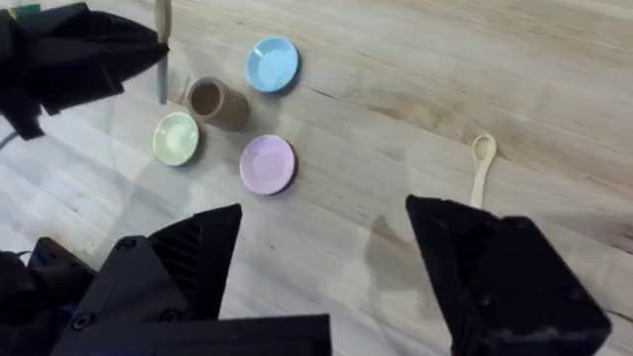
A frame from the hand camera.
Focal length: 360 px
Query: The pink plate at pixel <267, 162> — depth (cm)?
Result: 48.0 centimeters
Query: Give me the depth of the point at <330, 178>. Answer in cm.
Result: 45.6 centimeters
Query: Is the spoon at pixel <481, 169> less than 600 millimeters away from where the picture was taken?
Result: yes
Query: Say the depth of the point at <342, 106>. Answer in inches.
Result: 18.2 inches
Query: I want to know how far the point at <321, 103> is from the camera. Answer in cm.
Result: 47.2 centimeters
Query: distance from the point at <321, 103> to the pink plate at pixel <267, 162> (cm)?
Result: 10.6 centimeters
